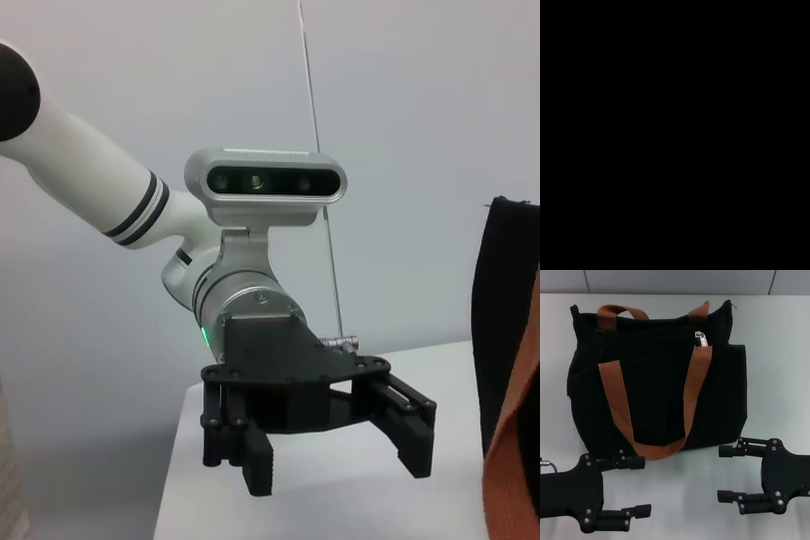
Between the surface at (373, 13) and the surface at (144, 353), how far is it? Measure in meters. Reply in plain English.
The straight-line distance between the surface at (144, 353) and the surface at (373, 13) is 0.467 m.
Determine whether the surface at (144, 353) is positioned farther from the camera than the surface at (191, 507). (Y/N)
Y
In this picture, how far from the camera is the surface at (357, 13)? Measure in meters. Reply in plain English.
The surface at (357, 13) sits 0.798 m from the camera.
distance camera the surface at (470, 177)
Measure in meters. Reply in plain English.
The surface at (470, 177) sits 0.835 m from the camera.
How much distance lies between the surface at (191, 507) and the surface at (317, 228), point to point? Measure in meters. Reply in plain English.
From the surface at (191, 507) to the surface at (317, 228) it is 0.414 m.
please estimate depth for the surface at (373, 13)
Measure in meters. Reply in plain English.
The estimated depth of the surface at (373, 13) from the camera is 0.799 m.
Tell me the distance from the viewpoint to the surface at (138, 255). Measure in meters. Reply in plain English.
Relative to the camera, the surface at (138, 255) sits at a depth of 0.817 m.
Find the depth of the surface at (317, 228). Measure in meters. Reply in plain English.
The depth of the surface at (317, 228) is 0.834 m.
